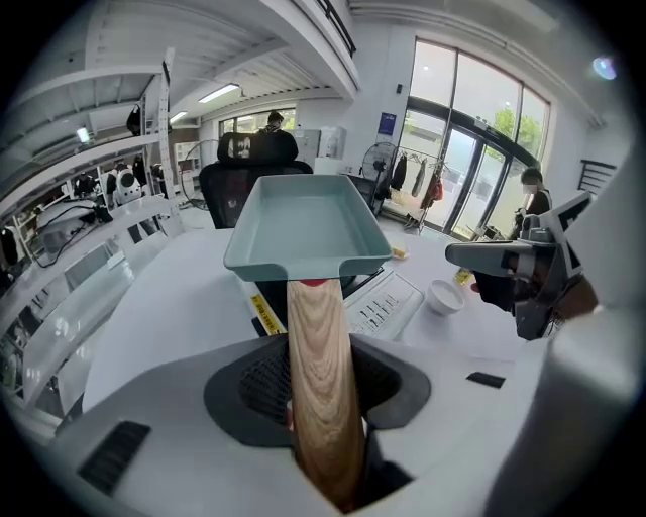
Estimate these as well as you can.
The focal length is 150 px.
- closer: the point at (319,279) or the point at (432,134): The point at (319,279).
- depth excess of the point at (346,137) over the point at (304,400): 2.64 metres.
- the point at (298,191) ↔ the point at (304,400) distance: 0.24 metres.
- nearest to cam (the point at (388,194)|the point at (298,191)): The point at (298,191).
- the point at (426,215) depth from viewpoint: 2.85 metres.
